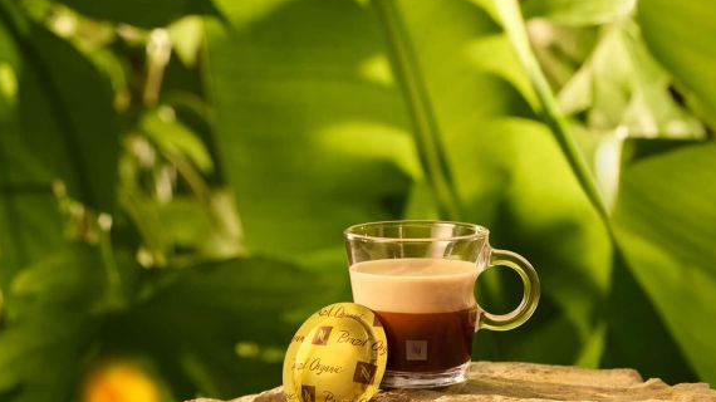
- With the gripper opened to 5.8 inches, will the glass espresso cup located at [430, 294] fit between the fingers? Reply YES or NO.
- YES.
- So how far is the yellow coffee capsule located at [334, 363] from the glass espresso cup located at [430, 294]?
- Approximately 1.9 inches.
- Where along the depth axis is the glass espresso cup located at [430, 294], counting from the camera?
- Approximately 29.3 inches.
